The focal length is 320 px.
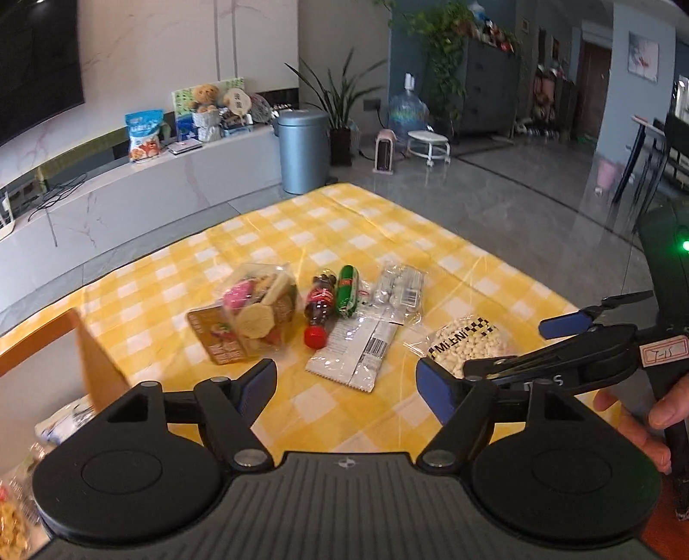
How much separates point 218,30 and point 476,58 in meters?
1.950

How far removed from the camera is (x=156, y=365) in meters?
0.273

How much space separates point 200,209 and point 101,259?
0.535 metres

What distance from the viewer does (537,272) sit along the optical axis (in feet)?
3.481

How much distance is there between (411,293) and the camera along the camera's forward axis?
329 millimetres

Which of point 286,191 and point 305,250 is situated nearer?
point 305,250

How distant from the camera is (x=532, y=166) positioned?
2141mm

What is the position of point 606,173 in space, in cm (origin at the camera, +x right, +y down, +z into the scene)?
(212.4, -94.0, 184.8)

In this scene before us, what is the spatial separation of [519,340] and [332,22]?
2059 mm

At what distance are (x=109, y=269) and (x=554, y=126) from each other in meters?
5.125

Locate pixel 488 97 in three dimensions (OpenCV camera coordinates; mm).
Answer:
(1268, -1707, 2295)

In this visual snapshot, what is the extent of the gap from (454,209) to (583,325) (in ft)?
4.322

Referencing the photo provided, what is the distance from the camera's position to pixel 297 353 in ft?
0.961

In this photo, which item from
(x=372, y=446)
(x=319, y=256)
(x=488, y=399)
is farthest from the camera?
(x=319, y=256)

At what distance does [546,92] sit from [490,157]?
8.383 feet

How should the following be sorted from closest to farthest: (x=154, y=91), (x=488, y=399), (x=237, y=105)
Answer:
(x=488, y=399), (x=154, y=91), (x=237, y=105)

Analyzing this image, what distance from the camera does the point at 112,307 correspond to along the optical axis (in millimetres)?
332

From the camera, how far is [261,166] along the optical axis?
1485 mm

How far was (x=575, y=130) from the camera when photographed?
346.1 centimetres

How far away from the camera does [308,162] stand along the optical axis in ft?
4.647

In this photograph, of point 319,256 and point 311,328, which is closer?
point 311,328

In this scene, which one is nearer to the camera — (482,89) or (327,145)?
(327,145)

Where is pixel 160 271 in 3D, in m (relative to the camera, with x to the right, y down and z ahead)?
(-0.254, -0.024, 0.388)
